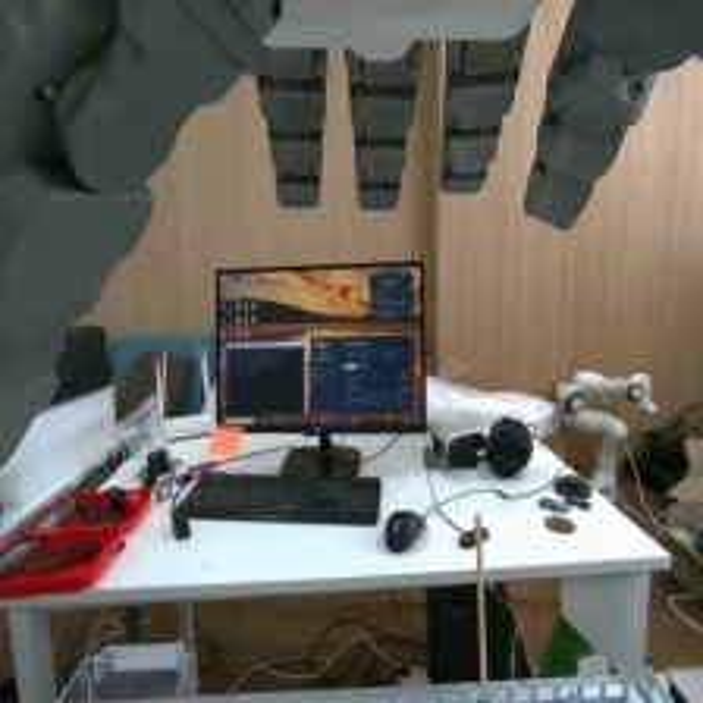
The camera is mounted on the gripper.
the monitor long side ... 51.6 centimeters.
the monitor depth (from camera) ... 106.3 centimeters.
the monitor at (x=309, y=349)–the keyboard at (x=214, y=497) distance ... 33.5 centimeters.
